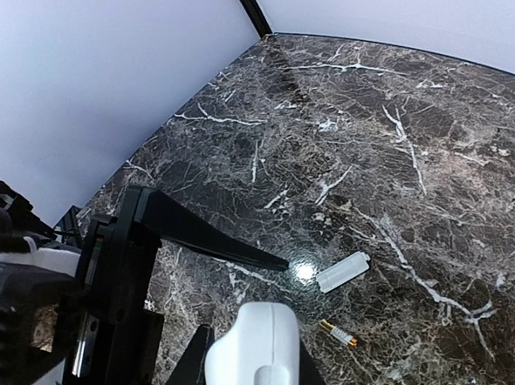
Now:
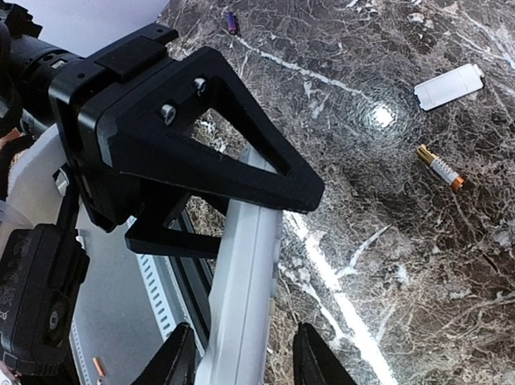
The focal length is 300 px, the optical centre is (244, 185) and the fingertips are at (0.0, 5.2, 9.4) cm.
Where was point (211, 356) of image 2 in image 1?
out of view
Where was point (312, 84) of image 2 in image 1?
[236, 276]
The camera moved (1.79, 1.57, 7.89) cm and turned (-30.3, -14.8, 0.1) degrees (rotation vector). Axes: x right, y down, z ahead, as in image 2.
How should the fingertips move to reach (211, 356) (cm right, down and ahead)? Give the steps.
Match in image 1: out of view, so can't triangulate
Depth by eye ≈ 8.0 cm
Right of the camera ≈ -1.0 cm
Down from the camera ≈ 5.2 cm
Offset = (right, down, depth) − fingertips = (-1.0, 5.2, 8.0) − (0.0, 5.2, 9.4) = (-1.0, 0.0, -1.4) cm
Between the fingers? yes
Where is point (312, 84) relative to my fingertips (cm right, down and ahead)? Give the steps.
Match in image 1: (236, 276)
Lens distortion: too large to triangulate
Depth by eye ≈ 27.9 cm
Right of the camera ≈ 6.7 cm
Down from the camera ≈ -9.9 cm
Offset = (right, down, depth) − fingertips = (6.7, -9.9, 27.9) − (0.0, 5.2, 9.4) = (6.7, -15.1, 18.5) cm
Between the fingers? no
